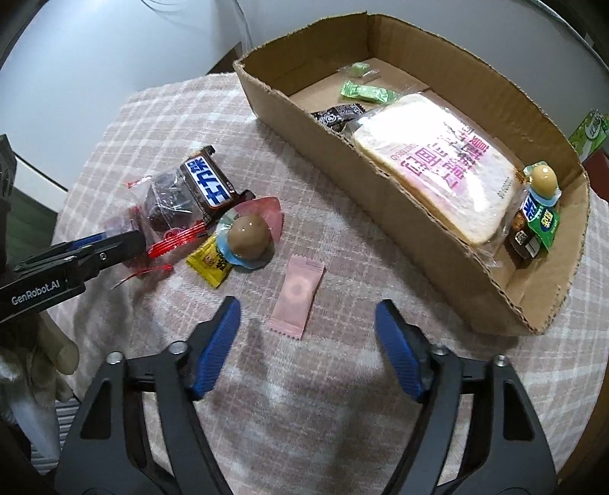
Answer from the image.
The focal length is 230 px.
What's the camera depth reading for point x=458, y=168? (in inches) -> 4.1 in.
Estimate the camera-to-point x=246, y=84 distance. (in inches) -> 5.3 in.
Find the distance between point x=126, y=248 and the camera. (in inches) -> 4.9 in.
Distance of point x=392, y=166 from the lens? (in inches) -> 4.5 in.
